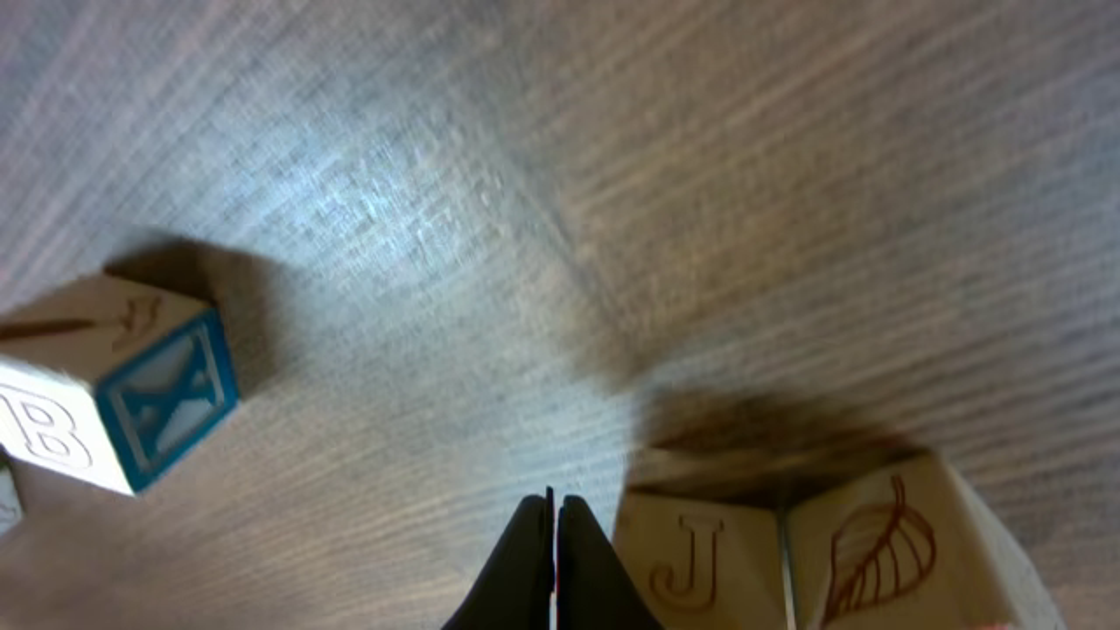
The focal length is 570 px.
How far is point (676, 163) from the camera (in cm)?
8.0
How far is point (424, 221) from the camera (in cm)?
9.5
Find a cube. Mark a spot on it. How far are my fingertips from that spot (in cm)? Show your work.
Where the fingertips would meet: at (553, 522), depth ~ 9.5 cm
Cube: at (118, 387), depth ~ 9.9 cm
Ahead = object depth - fingertip depth = 9.9 - 9.5 = 0.4 cm
Right of the fingertips ~ -7.7 cm
Down from the fingertips ~ -2.2 cm
Distance = sqrt(ahead**2 + right**2 + down**2) = sqrt(0.4**2 + (-7.7)**2 + (-2.2)**2) = 8.0 cm
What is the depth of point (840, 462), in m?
0.10
